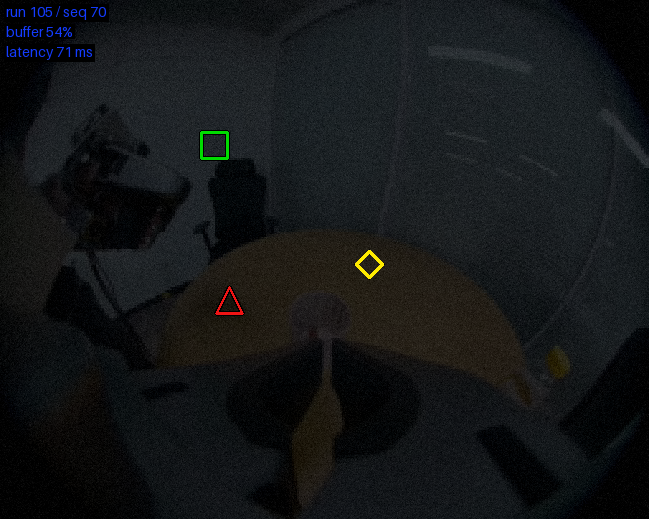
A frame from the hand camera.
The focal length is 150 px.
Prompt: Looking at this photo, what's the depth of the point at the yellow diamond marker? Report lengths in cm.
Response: 51.4

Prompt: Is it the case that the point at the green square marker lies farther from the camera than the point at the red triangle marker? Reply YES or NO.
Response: YES

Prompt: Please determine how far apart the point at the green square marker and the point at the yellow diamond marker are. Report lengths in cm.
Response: 151.7

